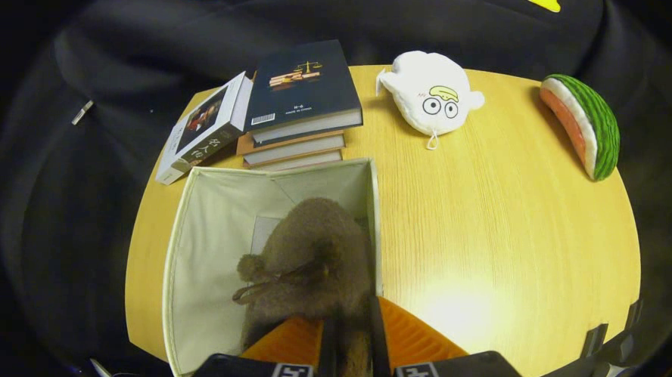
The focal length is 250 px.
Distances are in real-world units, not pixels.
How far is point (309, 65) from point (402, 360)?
472 millimetres

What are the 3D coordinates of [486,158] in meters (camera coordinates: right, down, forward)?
(0.266, -0.066, 0.383)

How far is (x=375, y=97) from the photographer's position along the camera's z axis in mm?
496

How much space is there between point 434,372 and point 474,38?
0.834 meters

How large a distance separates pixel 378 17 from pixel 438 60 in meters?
0.293

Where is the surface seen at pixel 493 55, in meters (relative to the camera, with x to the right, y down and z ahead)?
(0.483, -0.503, 0.560)

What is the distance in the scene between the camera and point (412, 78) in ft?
1.197

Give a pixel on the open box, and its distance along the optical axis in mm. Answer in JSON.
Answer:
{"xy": [200, 239], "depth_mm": 247}

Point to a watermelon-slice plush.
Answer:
[586,125]

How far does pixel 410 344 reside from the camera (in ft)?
0.272

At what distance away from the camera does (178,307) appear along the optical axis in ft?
0.619

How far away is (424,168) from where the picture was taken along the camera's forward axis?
39.2 cm

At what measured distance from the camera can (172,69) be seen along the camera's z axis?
56.3 centimetres

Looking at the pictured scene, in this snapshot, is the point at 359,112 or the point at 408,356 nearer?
the point at 408,356

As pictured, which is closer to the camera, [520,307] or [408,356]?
[408,356]

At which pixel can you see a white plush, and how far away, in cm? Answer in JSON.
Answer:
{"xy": [432, 99], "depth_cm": 35.4}

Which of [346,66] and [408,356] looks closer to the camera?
[408,356]

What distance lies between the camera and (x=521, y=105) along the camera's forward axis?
44.0 centimetres

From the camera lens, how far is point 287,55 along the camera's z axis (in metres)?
0.436

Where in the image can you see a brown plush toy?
[310, 253]

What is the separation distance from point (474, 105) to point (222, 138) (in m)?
0.440
